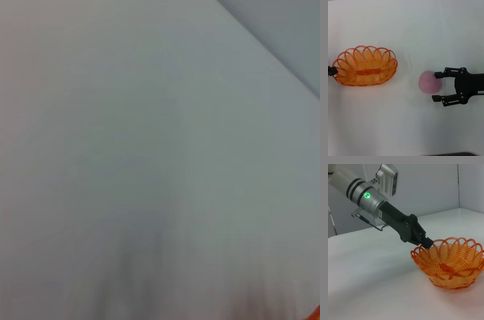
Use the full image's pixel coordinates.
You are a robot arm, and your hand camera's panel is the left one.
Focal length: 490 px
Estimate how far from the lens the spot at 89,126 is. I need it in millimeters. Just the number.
250
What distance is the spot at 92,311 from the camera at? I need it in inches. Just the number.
8.0
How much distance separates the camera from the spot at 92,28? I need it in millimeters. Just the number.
286
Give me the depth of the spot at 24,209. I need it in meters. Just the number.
0.201
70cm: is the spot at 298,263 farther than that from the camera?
no
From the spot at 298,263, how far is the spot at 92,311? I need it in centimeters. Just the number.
20.1
